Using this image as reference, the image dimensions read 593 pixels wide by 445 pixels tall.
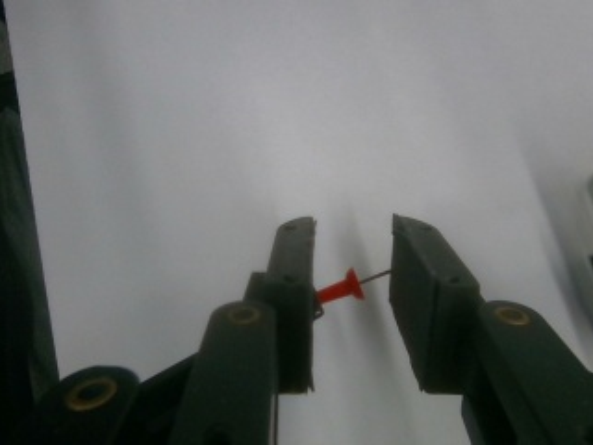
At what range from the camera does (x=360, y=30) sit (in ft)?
0.47

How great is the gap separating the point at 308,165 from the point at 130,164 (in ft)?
0.21

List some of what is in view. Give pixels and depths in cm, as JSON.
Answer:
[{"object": "red pushpin", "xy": [341, 288], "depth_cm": 12.8}]

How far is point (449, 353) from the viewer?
7.1 centimetres

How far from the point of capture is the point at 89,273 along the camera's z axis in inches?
5.59

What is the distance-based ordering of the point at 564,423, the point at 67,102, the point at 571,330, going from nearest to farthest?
1. the point at 564,423
2. the point at 571,330
3. the point at 67,102

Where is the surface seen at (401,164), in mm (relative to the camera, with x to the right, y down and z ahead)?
(36, -20, 136)

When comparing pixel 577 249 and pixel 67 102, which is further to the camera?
pixel 67 102

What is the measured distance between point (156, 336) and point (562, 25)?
7.02 inches

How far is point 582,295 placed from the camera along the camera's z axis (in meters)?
0.12

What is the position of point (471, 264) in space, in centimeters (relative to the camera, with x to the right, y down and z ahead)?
(5.7, 1.4, 12.9)

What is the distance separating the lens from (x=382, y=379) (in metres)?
0.13

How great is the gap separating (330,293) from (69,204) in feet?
0.32

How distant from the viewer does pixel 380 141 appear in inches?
5.43

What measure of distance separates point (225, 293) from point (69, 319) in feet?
0.18

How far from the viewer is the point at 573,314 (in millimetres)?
124

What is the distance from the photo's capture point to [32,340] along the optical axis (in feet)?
0.69

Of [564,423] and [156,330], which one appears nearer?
[564,423]
